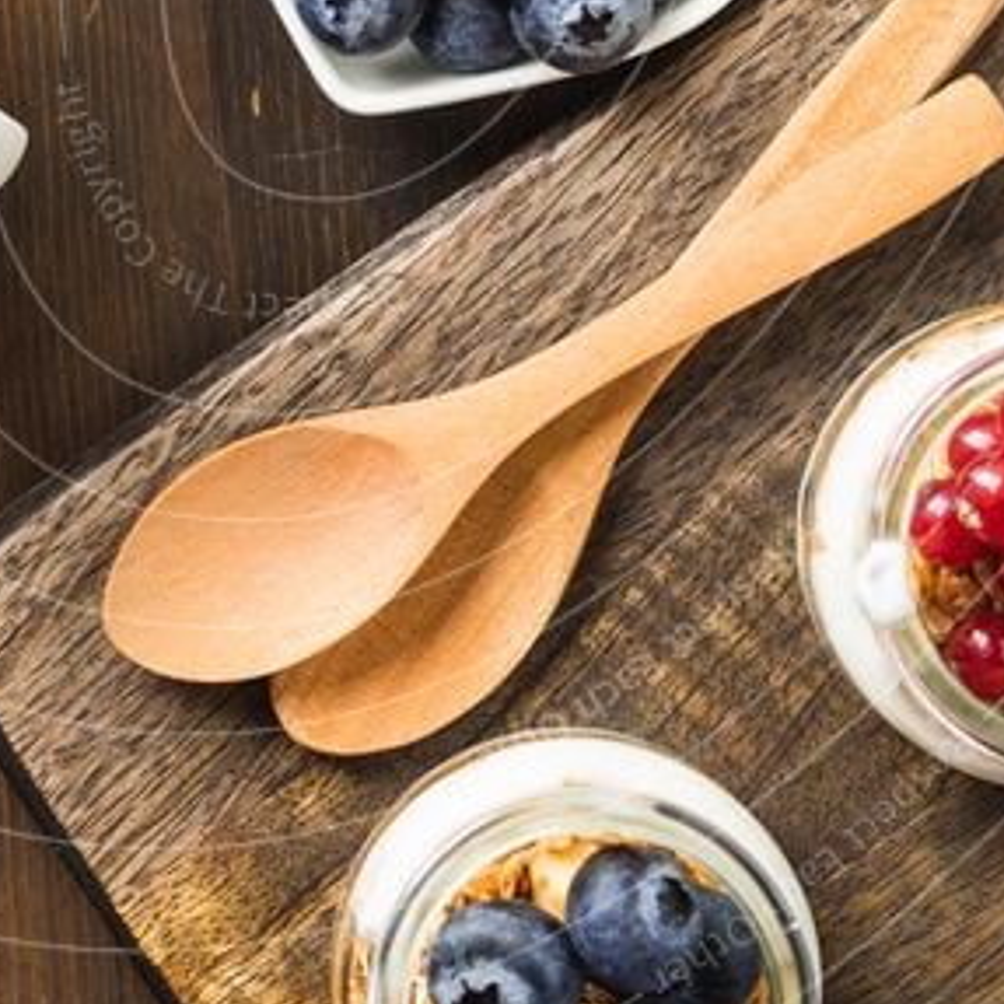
How far is the spoon handle at (753, 257) from me, looking through this camera? Round it. I'd estimate 0.49 m.
Estimate the camera's range to the wooden spoon at (428, 456). Round it. That's 0.49 m.
How far is pixel (57, 215) from me, looking through this camera? Round it. Approximately 0.51 m.
Camera-to-pixel (935, 260) range? Round it. 0.49 m.
Camera-to-pixel (900, 935) range? Round it. 0.49 m, roughly.
